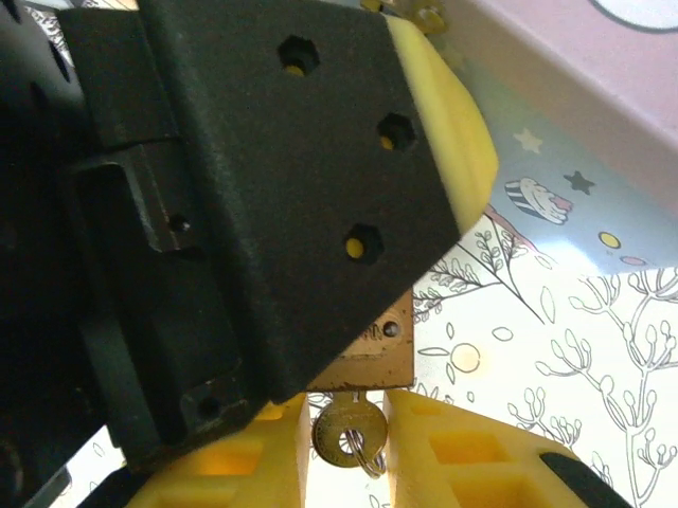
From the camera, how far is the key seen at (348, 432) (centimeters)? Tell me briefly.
I'd say 8.7 centimetres.
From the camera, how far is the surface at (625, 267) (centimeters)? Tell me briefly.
I'd say 10.2 centimetres.
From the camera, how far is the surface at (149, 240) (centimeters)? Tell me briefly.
I'd say 5.5 centimetres.
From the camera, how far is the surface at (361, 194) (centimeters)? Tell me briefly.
I'd say 5.8 centimetres.
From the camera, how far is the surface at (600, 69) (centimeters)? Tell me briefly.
I'd say 6.0 centimetres.
